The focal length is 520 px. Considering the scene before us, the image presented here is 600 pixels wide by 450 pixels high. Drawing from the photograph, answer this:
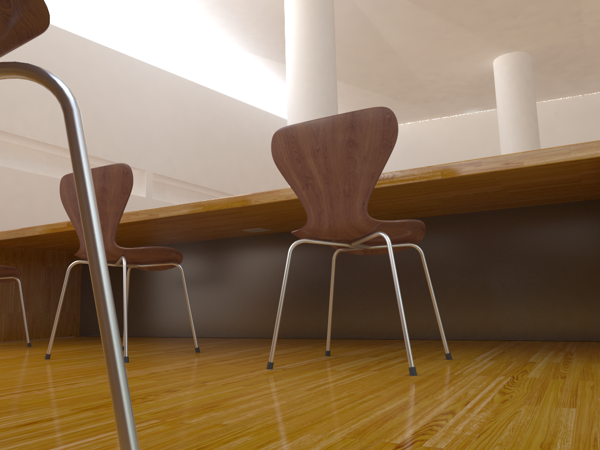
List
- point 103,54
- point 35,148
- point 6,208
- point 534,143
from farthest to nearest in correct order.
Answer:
point 534,143, point 103,54, point 35,148, point 6,208

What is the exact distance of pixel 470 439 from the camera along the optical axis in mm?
664

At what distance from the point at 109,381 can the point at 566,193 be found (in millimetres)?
1957

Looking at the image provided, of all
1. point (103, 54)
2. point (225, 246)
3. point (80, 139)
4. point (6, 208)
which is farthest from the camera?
point (103, 54)

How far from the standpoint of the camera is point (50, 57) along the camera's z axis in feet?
13.6

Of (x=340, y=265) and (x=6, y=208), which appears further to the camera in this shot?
(x=6, y=208)

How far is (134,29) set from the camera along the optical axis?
5.16m

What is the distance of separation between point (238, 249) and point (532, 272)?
1.52m

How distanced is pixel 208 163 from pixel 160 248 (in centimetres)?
398

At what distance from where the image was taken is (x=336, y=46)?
5.90 meters

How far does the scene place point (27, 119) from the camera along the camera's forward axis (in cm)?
393

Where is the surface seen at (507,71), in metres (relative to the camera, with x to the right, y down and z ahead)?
(2.41, -1.78, 6.03)

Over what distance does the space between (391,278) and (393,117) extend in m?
1.23

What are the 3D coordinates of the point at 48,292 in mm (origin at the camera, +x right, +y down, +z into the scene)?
(-1602, 427, 3307)

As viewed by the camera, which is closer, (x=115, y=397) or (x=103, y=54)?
(x=115, y=397)

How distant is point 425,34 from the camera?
5659mm

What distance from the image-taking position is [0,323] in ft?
9.91

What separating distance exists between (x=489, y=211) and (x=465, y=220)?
0.11m

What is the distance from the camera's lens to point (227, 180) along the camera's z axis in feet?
19.9

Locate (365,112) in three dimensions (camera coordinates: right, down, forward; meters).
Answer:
(0.18, -0.30, 1.39)

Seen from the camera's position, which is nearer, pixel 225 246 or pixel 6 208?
pixel 225 246

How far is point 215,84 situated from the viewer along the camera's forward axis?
626 cm

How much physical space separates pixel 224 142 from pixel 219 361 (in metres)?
4.68
